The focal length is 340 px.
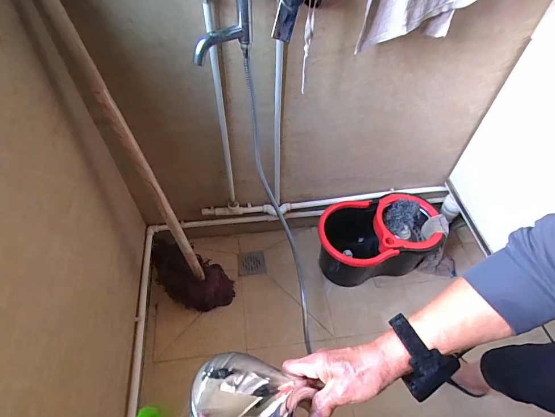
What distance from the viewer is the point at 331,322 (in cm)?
114.4

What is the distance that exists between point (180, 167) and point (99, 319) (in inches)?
17.12

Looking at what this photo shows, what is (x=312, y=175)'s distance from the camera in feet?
3.617

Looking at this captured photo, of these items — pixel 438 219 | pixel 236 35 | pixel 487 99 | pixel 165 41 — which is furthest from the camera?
pixel 438 219

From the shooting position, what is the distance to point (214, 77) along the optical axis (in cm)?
73.2

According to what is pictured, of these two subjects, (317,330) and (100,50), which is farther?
(317,330)

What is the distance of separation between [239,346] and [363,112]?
31.20 inches

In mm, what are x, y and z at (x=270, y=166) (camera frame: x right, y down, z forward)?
(-22, -129, 1045)

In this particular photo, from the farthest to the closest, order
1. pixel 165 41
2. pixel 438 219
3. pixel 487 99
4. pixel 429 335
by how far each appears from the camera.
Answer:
pixel 438 219, pixel 487 99, pixel 165 41, pixel 429 335

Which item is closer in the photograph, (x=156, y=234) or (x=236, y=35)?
(x=236, y=35)

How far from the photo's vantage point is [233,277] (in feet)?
3.950

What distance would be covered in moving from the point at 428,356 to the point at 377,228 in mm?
798

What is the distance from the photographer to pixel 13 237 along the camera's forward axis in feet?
1.734

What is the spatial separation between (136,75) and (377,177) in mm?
788

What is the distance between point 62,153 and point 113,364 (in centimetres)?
49.4

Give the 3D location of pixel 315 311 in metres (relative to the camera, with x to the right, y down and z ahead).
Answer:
(0.129, 0.351, 1.156)

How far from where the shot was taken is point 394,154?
1.051 metres

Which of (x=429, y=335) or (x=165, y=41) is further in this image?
(x=165, y=41)

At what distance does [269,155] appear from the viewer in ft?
3.337

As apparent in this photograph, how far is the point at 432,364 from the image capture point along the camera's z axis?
38.7 centimetres

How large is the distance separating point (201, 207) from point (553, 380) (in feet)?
3.324

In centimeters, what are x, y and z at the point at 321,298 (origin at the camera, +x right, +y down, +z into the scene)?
(15.4, 31.6, 119.0)

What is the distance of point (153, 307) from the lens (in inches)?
44.18
